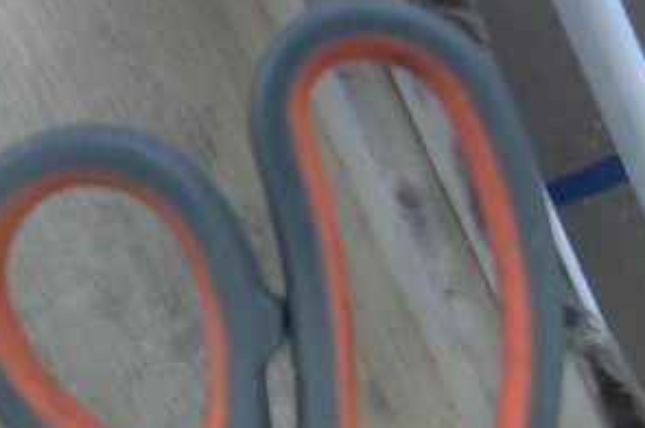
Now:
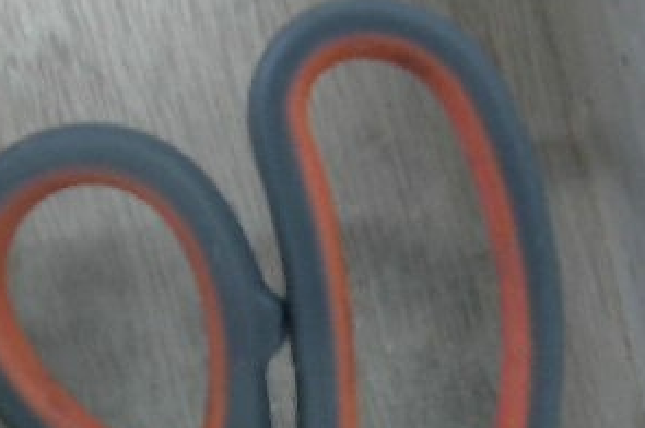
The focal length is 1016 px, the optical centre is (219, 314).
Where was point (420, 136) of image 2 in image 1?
[139, 22]
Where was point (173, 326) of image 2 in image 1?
out of view
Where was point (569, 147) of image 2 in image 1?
[259, 9]
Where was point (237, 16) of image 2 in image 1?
out of view
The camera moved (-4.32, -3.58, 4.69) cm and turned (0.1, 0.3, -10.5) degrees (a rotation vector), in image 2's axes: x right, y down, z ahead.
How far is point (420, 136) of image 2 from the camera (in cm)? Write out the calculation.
Same point in image 1: (139, 22)
Lens distortion: small
Without the rotation = (139, 22) rotated by (-0.1, -0.3, 10.5) degrees = (188, 14)
Shift in x = 188 - 420 = -232 px
Pixels from centre = 188 - 219 = -31 px
Depth = (focal length * move right - pixels from centre * move ahead) / shift = (1016 * (-4.32) - (-31) * 4.69) / (-232) = (-4389.12 - (-145.39)) / (-232) = -4243.73 / (-232) = 18.3 cm
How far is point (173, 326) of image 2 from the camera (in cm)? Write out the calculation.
Same point in image 1: out of view, so can't triangulate
Depth by eye ~ 18.4 cm
